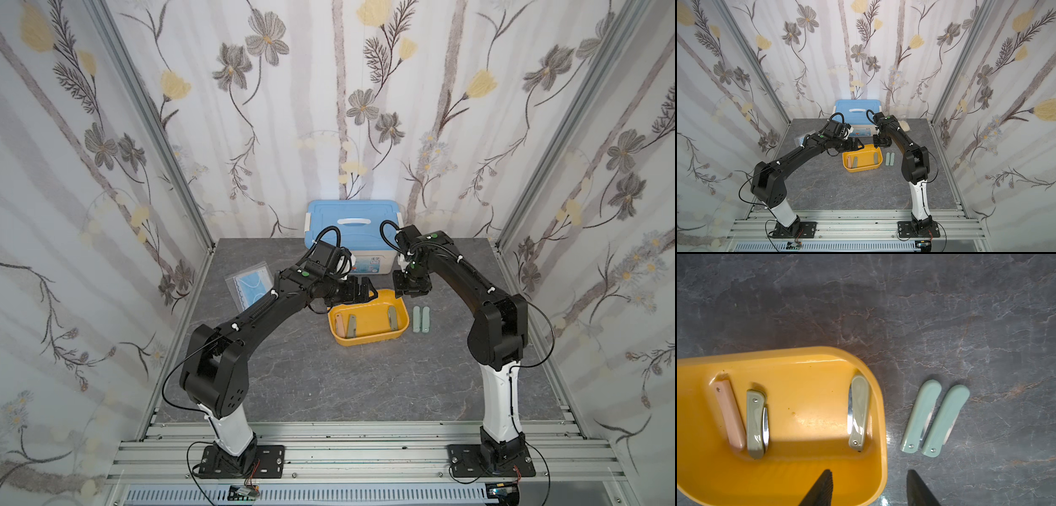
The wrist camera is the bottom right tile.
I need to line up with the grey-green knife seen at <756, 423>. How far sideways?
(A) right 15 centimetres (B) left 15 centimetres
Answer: B
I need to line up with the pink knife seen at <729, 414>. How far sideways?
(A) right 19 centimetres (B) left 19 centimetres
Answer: B
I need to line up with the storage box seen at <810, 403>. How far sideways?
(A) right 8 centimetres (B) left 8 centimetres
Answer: B
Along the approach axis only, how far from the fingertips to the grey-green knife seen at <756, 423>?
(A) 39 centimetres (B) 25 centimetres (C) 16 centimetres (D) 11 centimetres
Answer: D
